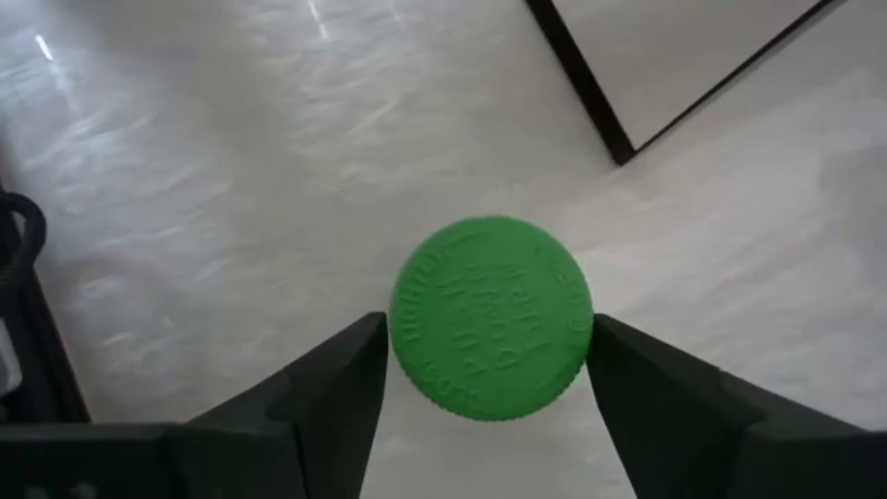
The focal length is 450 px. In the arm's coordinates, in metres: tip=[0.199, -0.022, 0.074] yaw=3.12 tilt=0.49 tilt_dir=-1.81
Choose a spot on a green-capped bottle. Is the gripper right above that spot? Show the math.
Green-capped bottle: pixel (494, 334)
Where the gripper would land: (489, 332)
Gap right in the image ≈ -0.001 m
Gap up in the image ≈ 0.000 m
Image right, in the arm's axes = (cos(yaw), sin(yaw)) = (cos(3.12), sin(3.12)) = (-1.000, 0.022)
Image up, in the arm's axes = (-sin(yaw), cos(yaw)) = (-0.022, -1.000)
Move = gap right × image right + gap up × image up = -0.001 × (-1.000, 0.022) + 0.000 × (-0.022, -1.000) = (0.001, 0.000) m
New position = tip + move = (0.199, -0.022) + (0.001, 0.000) = (0.200, -0.022) m
Distance to move = √(0.001² + 0.000²) = 0.001 m
Lined up (within 0.02 m)? 0.001 < 0.02, so yes
